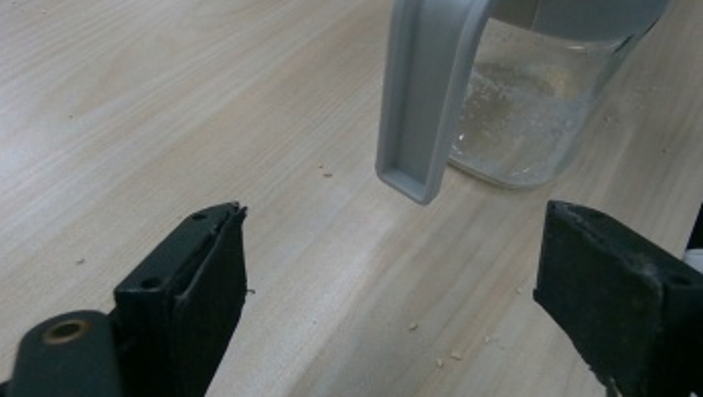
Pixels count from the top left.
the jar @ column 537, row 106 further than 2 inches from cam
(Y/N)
Y

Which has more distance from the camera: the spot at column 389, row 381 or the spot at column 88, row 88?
the spot at column 88, row 88

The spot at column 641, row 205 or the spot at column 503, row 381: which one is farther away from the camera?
the spot at column 641, row 205

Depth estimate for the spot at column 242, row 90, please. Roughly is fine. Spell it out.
eight inches

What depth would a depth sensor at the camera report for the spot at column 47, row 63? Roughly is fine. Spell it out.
nine inches

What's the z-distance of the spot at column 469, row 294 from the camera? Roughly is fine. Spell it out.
six inches

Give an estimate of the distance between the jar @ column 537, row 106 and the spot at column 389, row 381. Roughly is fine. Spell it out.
four inches

